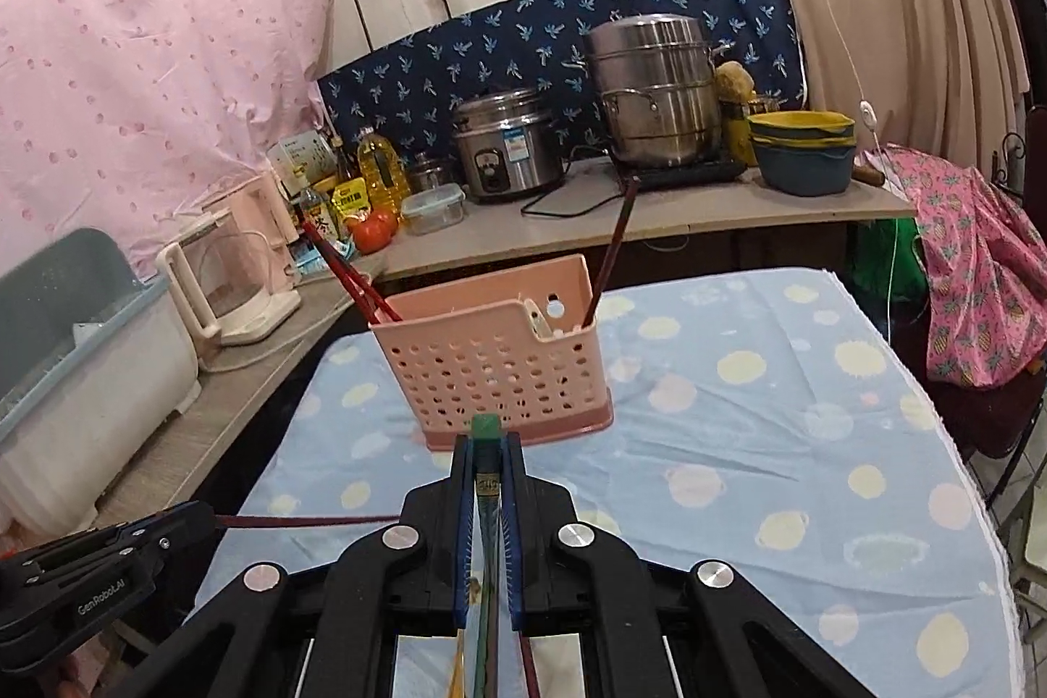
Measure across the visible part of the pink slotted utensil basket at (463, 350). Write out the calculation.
Real size ≈ 17.9 cm
Opposite edges: (400, 384), (598, 340)
Size in pixels = √((598 − 400)² + (384 − 340)²) = 203 px
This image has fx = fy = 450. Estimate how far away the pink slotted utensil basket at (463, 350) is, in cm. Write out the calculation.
Depth = focal length × real size ÷ size in pixels = 450 × 17.9 ÷ 203 = 39.7 cm
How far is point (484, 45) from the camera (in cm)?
107.6
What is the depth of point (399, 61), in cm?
114.8
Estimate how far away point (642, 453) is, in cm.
35.5
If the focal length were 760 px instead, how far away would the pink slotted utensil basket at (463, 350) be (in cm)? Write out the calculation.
Depth = focal length × real size ÷ size in pixels = 760 × 17.9 ÷ 203 = 67.0 cm
